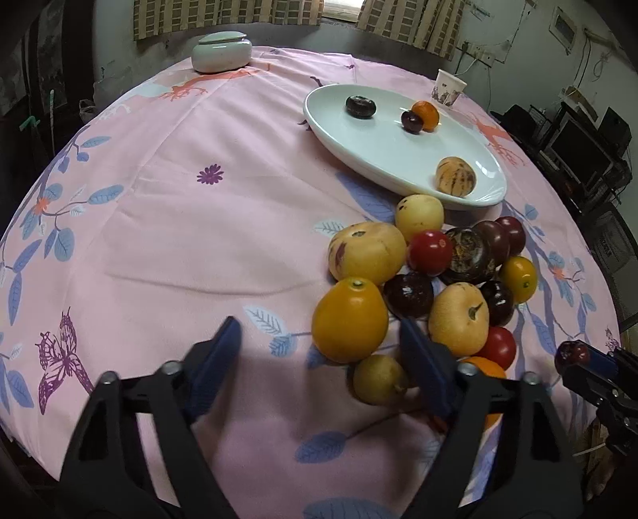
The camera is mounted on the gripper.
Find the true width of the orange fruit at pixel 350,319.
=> Approx. 4.0 cm.
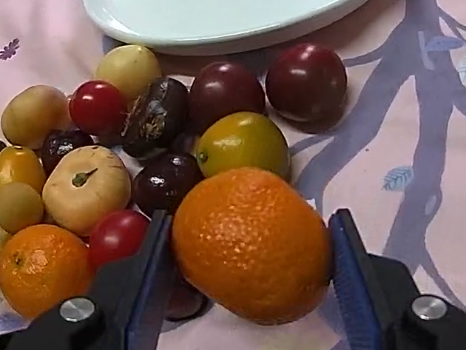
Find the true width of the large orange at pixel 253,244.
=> Approx. 4.4 cm.
